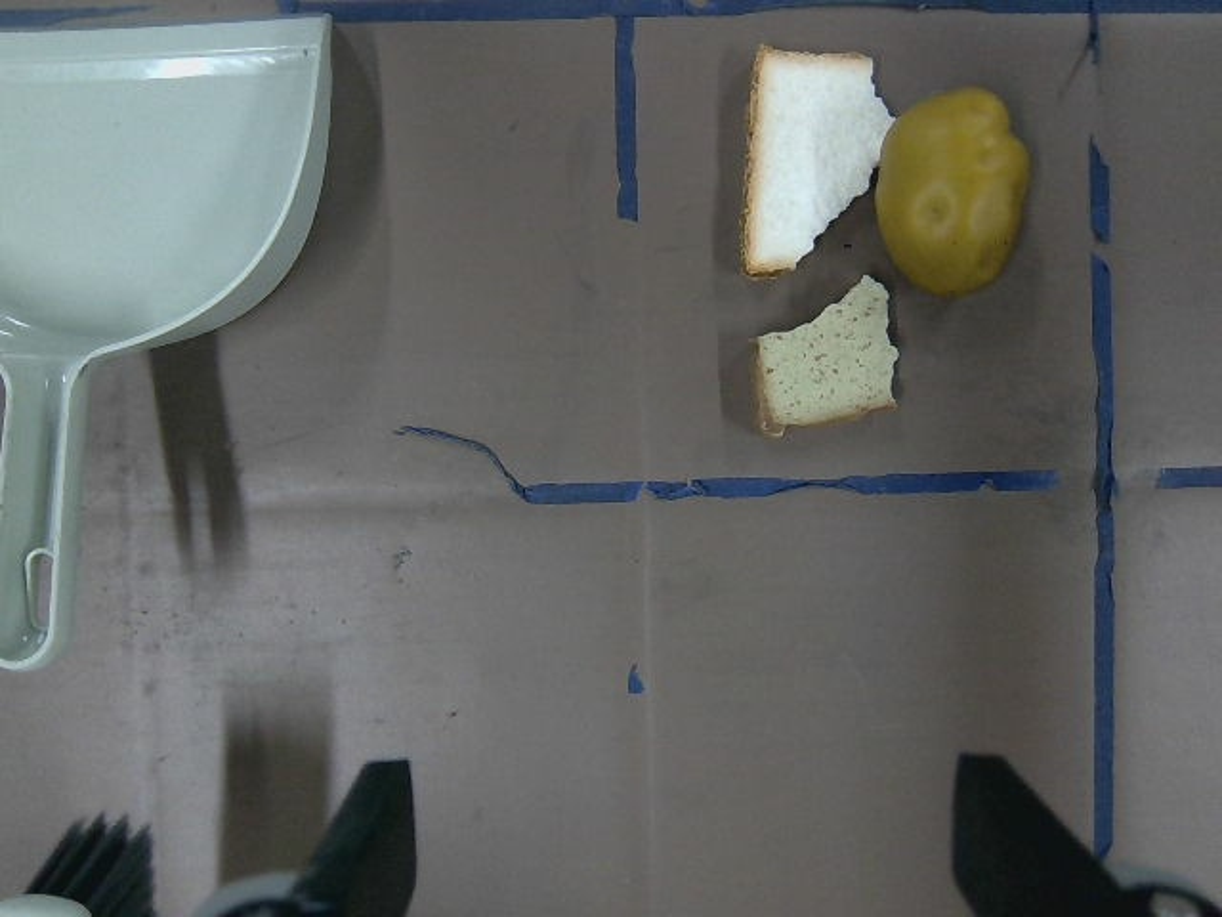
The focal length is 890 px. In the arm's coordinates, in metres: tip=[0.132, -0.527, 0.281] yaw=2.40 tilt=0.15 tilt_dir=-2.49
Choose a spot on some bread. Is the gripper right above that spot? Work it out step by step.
Bread: pixel (816, 119)
Spot straight below the gripper: (627, 594)
Gap right in the image ~ 0.093 m
Gap up in the image ~ 0.227 m
Image right, in the arm's axes = (cos(yaw), sin(yaw)) = (cos(2.40), sin(2.40)) = (-0.737, 0.675)
Image up, in the arm's axes = (-sin(yaw), cos(yaw)) = (-0.675, -0.737)
Move = gap right * image right + gap up * image up = 0.093 * (-0.737, 0.675) + 0.227 * (-0.675, -0.737) = (-0.222, -0.105) m
Goal = tip + move = (0.132, -0.527) + (-0.222, -0.105) = (-0.090, -0.632) m
Length of the move = sqrt((-0.222)**2 + (-0.105)**2) = 0.246 m
Lined up (within 0.02 m)? 0.246 >= 0.02, so no
